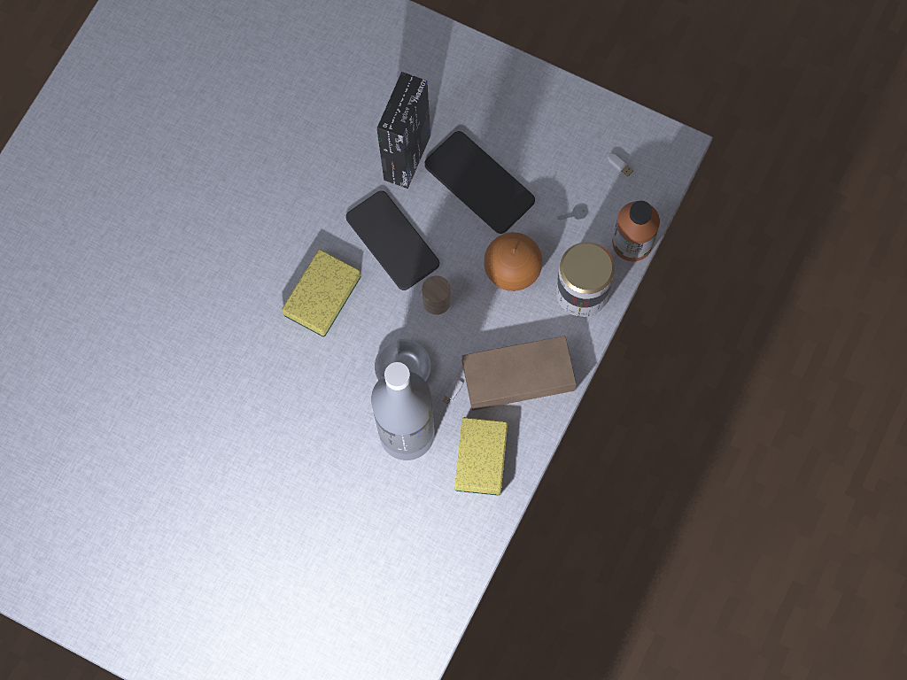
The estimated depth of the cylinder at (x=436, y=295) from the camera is two hundred eighteen centimetres.
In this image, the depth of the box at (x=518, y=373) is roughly two hundred sixteen centimetres.
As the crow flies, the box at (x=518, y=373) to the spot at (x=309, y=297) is thirty-one centimetres.
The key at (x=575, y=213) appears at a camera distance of two hundred twenty-seven centimetres.
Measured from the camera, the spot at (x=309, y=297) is two hundred twenty-one centimetres away.
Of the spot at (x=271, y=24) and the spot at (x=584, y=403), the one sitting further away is the spot at (x=584, y=403).
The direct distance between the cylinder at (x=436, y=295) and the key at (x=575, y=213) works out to twenty-five centimetres.
